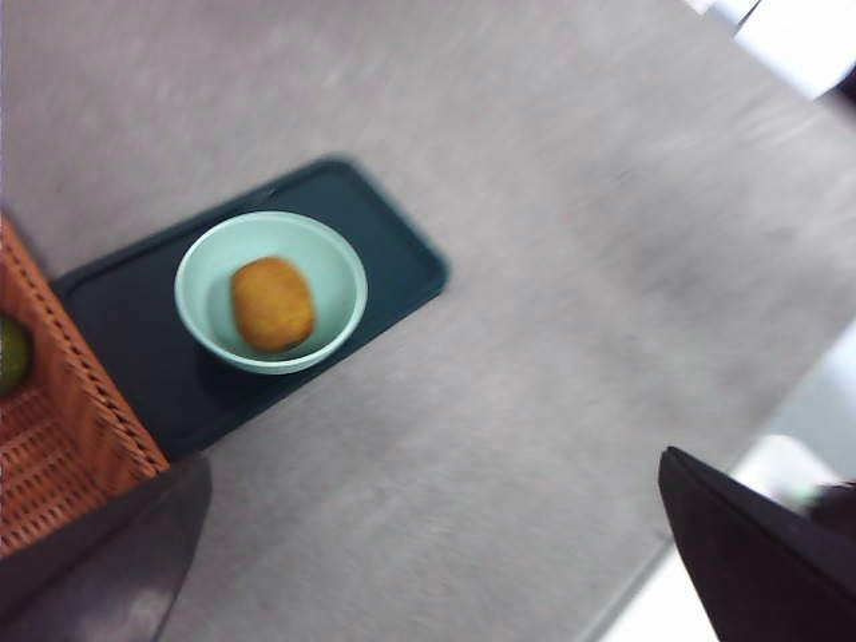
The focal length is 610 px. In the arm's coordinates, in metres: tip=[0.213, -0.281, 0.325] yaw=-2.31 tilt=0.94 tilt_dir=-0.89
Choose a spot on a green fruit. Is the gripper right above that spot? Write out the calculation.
Green fruit: pixel (12, 353)
Going straight down, the gripper lands at: (345, 630)
Offset right in the picture ~ -0.208 m
Offset up in the picture ~ 0.136 m
Picture right, in the arm's axes = (cos(yaw), sin(yaw)) = (cos(-2.31), sin(-2.31)) = (-0.674, -0.739)
Picture up, in the arm's axes = (-sin(yaw), cos(yaw)) = (0.739, -0.674)
Move = offset right * picture right + offset up * picture up = -0.208 * (-0.674, -0.739) + 0.136 * (0.739, -0.674) = (0.241, 0.062) m
New position = tip + move = (0.213, -0.281) + (0.241, 0.062) = (0.454, -0.219) m
Distance to move = sqrt(0.241**2 + 0.062**2) = 0.249 m
Lined up (within 0.02 m)? 0.249 >= 0.02, so no
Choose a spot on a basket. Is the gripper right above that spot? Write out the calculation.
Basket: pixel (59, 428)
Going straight down, the gripper lands at: (345, 630)
Offset right in the picture ~ -0.187 m
Offset up in the picture ~ 0.108 m
Picture right, in the arm's axes = (cos(yaw), sin(yaw)) = (cos(-2.31), sin(-2.31)) = (-0.674, -0.739)
Picture up, in the arm's axes = (-sin(yaw), cos(yaw)) = (0.739, -0.674)
Move = offset right * picture right + offset up * picture up = -0.187 * (-0.674, -0.739) + 0.108 * (0.739, -0.674) = (0.206, 0.065) m
New position = tip + move = (0.213, -0.281) + (0.206, 0.065) = (0.419, -0.216) m
Distance to move = sqrt(0.206**2 + 0.065**2) = 0.216 m
Lined up (within 0.02 m)? 0.216 >= 0.02, so no
